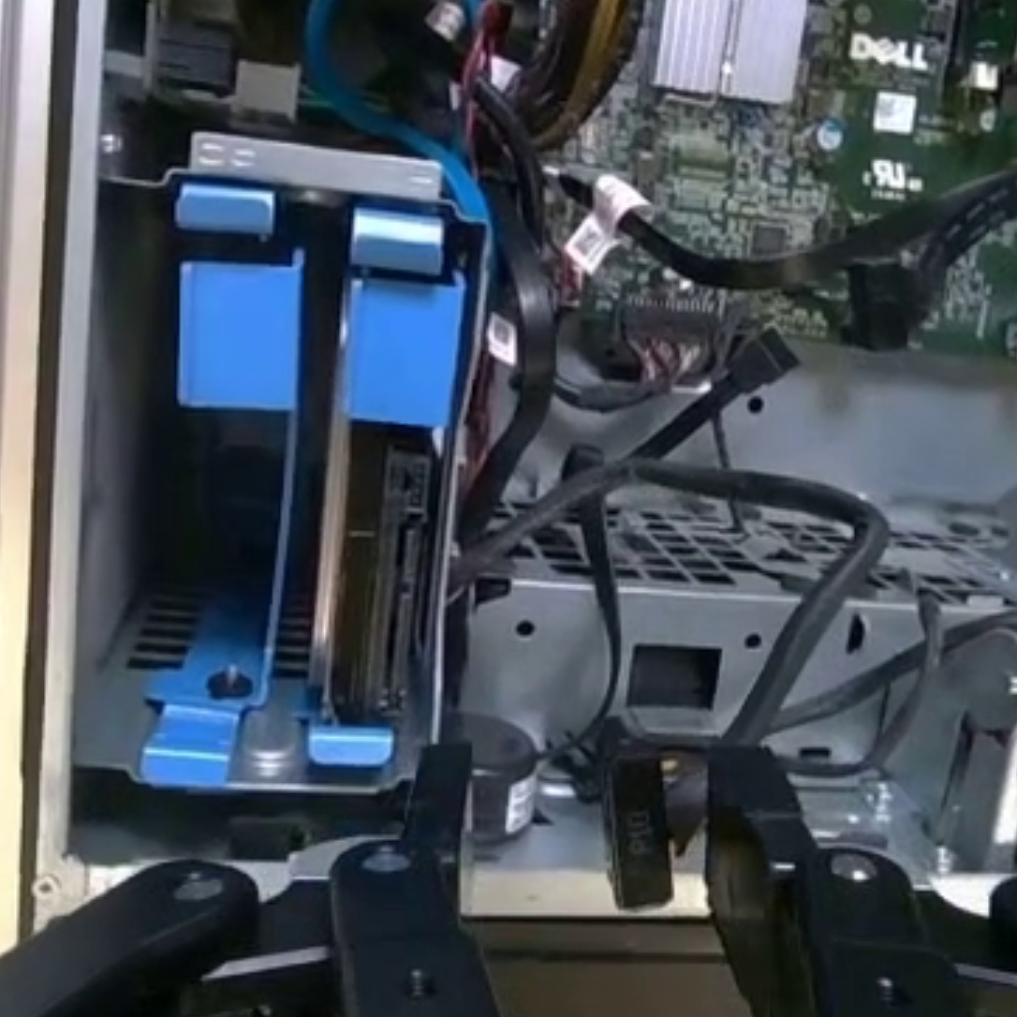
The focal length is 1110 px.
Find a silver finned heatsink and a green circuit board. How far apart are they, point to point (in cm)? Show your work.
Silver finned heatsink: at (734, 1), depth ≈ 32.9 cm
Green circuit board: at (740, 178), depth ≈ 34.6 cm
Gap across the image ≈ 4.9 cm
Depth gap = 34.6 − 32.9 = 1.7 cm
Distance = √(gap across the image² + depth gap²) = √(4.9² + 1.7²) = 5.2 cm
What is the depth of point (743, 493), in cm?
36.2
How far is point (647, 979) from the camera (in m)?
0.220
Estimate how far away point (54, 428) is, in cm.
18.6
